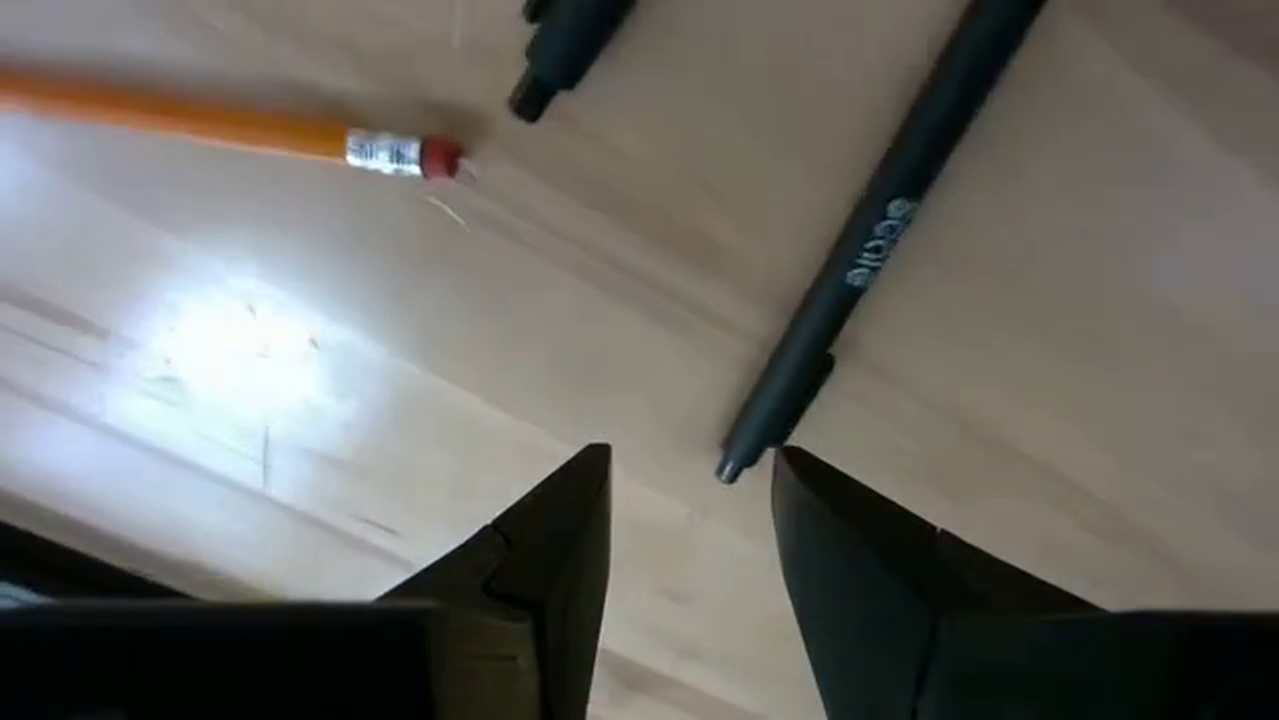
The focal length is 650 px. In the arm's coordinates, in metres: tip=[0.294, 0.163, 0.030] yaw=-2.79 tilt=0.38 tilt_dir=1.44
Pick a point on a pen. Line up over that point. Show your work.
Pen: pixel (878, 229)
Where the gripper would land: (727, 323)
Gap right in the picture ≈ 0.027 m
Gap up in the picture ≈ 0.027 m
Picture right, in the arm's axes = (cos(yaw), sin(yaw)) = (cos(-2.79), sin(-2.79)) = (-0.939, -0.344)
Picture up, in the arm's axes = (-sin(yaw), cos(yaw)) = (0.344, -0.939)
Move = gap right * picture right + gap up * picture up = 0.027 * (-0.939, -0.344) + 0.027 * (0.344, -0.939) = (-0.016, -0.035) m
Goal = tip + move = (0.294, 0.163) + (-0.016, -0.035) = (0.278, 0.128) m
Distance to move = sqrt((-0.016)^2 + (-0.035)^2) = 0.038 m
Lined up already (within 0.02 m)? 0.038 >= 0.02, so no
